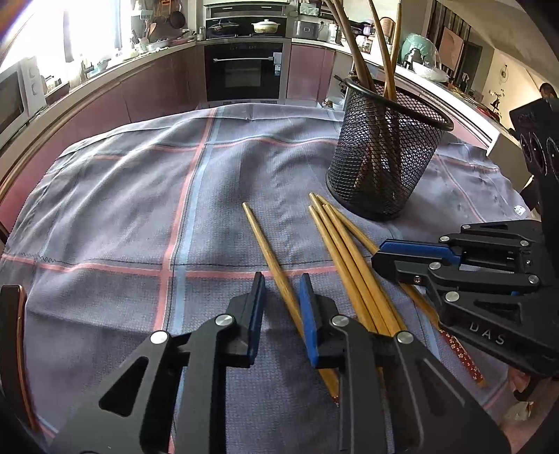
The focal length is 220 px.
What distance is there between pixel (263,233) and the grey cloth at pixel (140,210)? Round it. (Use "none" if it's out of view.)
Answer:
Just about 0.11 m.
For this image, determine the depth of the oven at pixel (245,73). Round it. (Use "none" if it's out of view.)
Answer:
The depth is 1.72 m.
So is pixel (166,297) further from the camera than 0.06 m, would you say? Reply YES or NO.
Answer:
YES
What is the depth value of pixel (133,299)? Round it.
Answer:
0.11 m, roughly.
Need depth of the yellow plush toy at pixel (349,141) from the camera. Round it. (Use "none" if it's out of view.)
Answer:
none
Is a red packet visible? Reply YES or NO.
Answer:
NO
